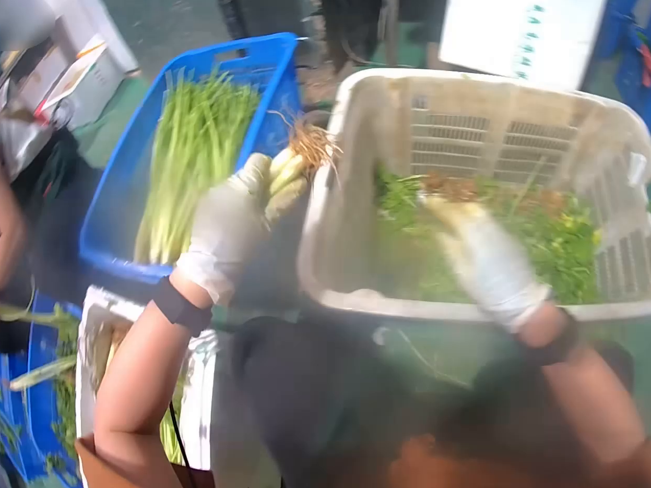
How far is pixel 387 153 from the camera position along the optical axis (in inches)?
30.31

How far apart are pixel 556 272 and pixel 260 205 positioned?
2.257ft

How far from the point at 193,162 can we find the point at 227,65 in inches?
11.87

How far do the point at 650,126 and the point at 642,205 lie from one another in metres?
0.566

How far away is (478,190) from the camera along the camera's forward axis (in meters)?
0.822

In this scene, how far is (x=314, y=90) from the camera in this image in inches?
44.18

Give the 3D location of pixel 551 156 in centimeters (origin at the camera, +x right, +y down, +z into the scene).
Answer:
(57.3, -22.8, 65.5)

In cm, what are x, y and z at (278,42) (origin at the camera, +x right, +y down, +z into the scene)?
(-14.5, -48.1, 67.4)

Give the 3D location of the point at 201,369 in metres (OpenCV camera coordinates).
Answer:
(-0.206, 0.193, 0.454)

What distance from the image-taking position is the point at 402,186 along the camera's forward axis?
2.779 feet

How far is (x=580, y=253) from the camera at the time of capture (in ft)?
1.975

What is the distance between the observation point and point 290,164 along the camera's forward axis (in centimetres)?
28.4

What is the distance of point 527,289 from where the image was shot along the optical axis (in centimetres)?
25.1

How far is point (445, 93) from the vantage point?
0.584m

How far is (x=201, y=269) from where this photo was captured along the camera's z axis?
25.7cm

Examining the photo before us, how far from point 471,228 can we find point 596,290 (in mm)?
613
